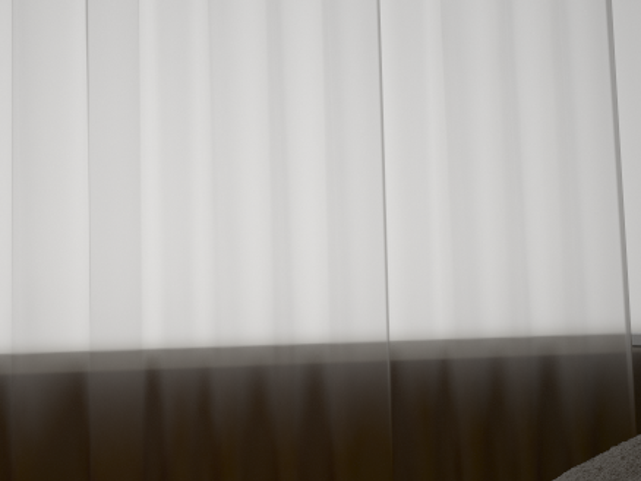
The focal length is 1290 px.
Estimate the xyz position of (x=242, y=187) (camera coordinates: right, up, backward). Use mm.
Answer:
(-143, 96, -2342)

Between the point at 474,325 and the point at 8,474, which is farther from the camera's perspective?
the point at 474,325

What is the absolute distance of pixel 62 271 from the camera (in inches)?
89.3

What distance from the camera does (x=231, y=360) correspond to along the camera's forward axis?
2.29 metres

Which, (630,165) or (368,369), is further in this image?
(630,165)

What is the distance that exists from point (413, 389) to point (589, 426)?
0.33 meters

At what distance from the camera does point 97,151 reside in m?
2.26

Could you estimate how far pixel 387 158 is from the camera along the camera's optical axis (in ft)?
7.97

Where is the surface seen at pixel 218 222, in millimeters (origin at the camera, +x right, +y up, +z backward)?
(-182, 31, -2304)

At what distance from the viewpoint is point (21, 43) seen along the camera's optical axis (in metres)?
2.24

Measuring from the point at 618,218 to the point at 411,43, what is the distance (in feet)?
1.65

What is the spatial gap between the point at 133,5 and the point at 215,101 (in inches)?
9.0

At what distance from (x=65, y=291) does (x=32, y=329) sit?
3.8 inches

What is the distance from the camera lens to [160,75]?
2322mm

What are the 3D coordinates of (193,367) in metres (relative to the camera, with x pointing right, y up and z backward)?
(-0.23, -0.23, -2.30)

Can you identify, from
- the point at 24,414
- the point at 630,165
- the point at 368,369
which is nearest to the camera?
the point at 24,414

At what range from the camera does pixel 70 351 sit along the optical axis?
227 centimetres

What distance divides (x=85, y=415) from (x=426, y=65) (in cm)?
90

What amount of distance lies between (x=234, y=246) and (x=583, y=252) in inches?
25.7

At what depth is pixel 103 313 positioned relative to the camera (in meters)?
2.24

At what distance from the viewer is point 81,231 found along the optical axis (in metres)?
2.29

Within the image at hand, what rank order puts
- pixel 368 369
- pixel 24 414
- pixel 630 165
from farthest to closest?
1. pixel 630 165
2. pixel 368 369
3. pixel 24 414
